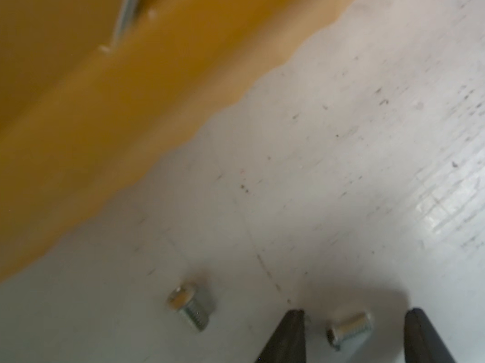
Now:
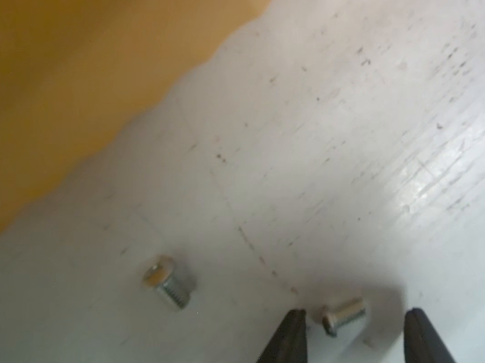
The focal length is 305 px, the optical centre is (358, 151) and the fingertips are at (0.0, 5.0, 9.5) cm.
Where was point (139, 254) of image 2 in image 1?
[165, 276]
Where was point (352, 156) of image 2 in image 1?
[368, 191]
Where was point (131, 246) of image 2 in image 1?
[158, 267]
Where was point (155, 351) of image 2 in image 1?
out of view
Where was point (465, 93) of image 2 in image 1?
[481, 133]
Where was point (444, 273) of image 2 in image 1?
[456, 309]
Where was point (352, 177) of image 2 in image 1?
[368, 211]
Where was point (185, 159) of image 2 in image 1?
[212, 188]
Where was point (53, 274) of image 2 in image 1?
[88, 292]
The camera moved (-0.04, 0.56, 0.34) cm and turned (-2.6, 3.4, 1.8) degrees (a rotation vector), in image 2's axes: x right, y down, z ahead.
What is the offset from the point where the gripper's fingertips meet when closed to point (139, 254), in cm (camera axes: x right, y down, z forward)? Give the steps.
In image 1: (165, 276)
Lens distortion: small, but non-square pixels can throw off triangulation
Estimated depth: about 8.6 cm
Right of the camera: about -6.1 cm
Down from the camera: about 2.7 cm
Offset = (right, down, depth) - fingertips = (-6.1, 2.7, 8.6) - (0.0, 5.0, 9.5) = (-6.1, -2.3, -0.9) cm
Would closing now pinch that exact spot? no
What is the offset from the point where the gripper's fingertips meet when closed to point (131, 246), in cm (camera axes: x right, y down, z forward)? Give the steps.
In image 1: (158, 267)
Lens distortion: small
Corrected for the turn = (158, 267) rotated by (2.6, -3.4, -1.8) degrees = (138, 262)
Disparity in y = 262 - 246 = 16 px
Pixels from centre = 262 - 151 = 111 px
Depth = (focal length * move down - pixels from centre * move ahead) / disparity = (305 * 0.56 - 111 * 0.34) / 16 = (170.8 - 37.74) / 16 = 133.06 / 16 = 8.3 cm
Right of the camera: about -6.2 cm
Down from the camera: about 2.4 cm
Offset = (right, down, depth) - fingertips = (-6.2, 2.4, 8.3) - (0.0, 5.0, 9.5) = (-6.2, -2.6, -1.2) cm
Would closing now pinch that exact spot? no
